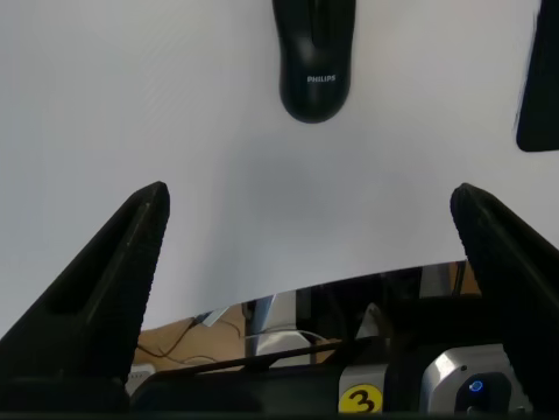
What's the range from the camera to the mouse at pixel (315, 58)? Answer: about 0.266 m
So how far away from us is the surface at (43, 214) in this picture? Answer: about 0.322 m
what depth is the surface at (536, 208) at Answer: about 0.372 m
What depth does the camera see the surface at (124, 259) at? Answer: about 0.087 m
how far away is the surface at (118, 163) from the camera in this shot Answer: about 0.312 m
